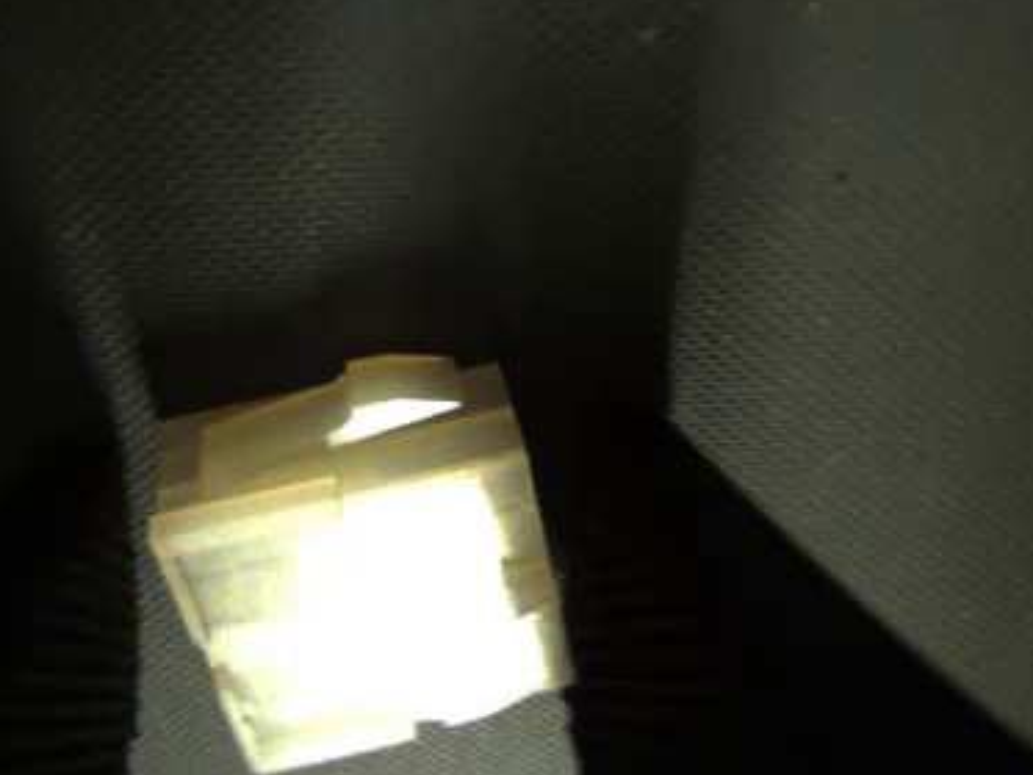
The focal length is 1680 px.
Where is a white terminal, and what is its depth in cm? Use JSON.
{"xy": [347, 538], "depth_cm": 11.5}
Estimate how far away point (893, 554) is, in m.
0.14
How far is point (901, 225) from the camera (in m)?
0.12
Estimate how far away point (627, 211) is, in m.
0.12
